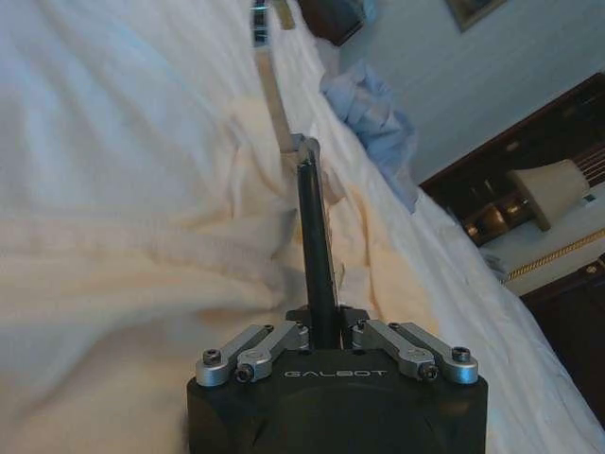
The surface at x=419, y=247 appears at a camera distance of 27 inches.
Of the surface at x=301, y=96 and the clothes located at x=133, y=285, the one in front from the camera's view is the clothes located at x=133, y=285.
The estimated depth of the surface at x=19, y=255 from the camera is 5 inches.
Measured from the camera, the surface at x=344, y=217 is 16 inches away.
Taking depth into account, the clothes located at x=133, y=285 and the surface at x=519, y=43 are 144 inches apart.
